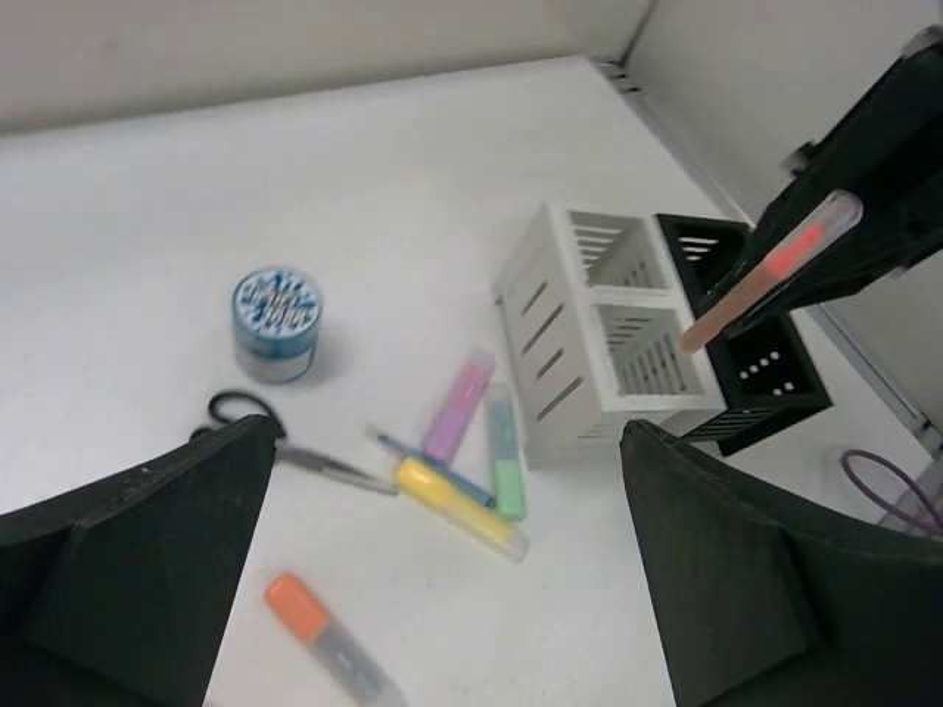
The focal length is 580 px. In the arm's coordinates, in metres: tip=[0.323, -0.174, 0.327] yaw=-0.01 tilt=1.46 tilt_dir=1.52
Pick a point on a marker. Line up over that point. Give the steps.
Marker: at (292, 603)
Where the gripper would land: (327, 612)
Error right in the picture ≈ -0.023 m
Error up in the picture ≈ 0.004 m
Picture right, in the arm's axes = (cos(yaw), sin(yaw)) = (cos(-0.01), sin(-0.01)) = (1.000, -0.010)
Picture up, in the arm's axes = (-sin(yaw), cos(yaw)) = (0.010, 1.000)
Move = error right × picture right + error up × picture up = -0.023 × (1.000, -0.010) + 0.004 × (0.010, 1.000) = (-0.023, 0.004) m
New position = tip + move = (0.323, -0.174) + (-0.023, 0.004) = (0.300, -0.170) m
Distance to move = √((-0.023)² + 0.004²) = 0.023 m
Already lined up (within 0.02 m)? 0.023 ≥ 0.02, so no
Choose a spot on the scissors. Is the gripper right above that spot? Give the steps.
Scissors: at (310, 460)
Where the gripper would land: (327, 612)
Error right in the picture ≈ -0.026 m
Error up in the picture ≈ 0.108 m
Picture right, in the arm's axes = (cos(yaw), sin(yaw)) = (cos(-0.01), sin(-0.01)) = (1.000, -0.010)
Picture up, in the arm's axes = (-sin(yaw), cos(yaw)) = (0.010, 1.000)
Move = error right × picture right + error up × picture up = -0.026 × (1.000, -0.010) + 0.108 × (0.010, 1.000) = (-0.025, 0.108) m
New position = tip + move = (0.323, -0.174) + (-0.025, 0.108) = (0.298, -0.066) m
Distance to move = √((-0.025)² + 0.108²) = 0.111 m
Lined up (within 0.02 m)? 0.111 ≥ 0.02, so no
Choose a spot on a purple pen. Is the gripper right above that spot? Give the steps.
Purple pen: at (444, 438)
Where the gripper would land: (327, 612)
Error right in the picture ≈ 0.076 m
Error up in the picture ≈ 0.135 m
Picture right, in the arm's axes = (cos(yaw), sin(yaw)) = (cos(-0.01), sin(-0.01)) = (1.000, -0.010)
Picture up, in the arm's axes = (-sin(yaw), cos(yaw)) = (0.010, 1.000)
Move = error right × picture right + error up × picture up = 0.076 × (1.000, -0.010) + 0.135 × (0.010, 1.000) = (0.077, 0.134) m
New position = tip + move = (0.323, -0.174) + (0.077, 0.134) = (0.400, -0.040) m
Distance to move = √(0.077² + 0.134²) = 0.155 m
Lined up (within 0.02 m)? 0.155 ≥ 0.02, so no
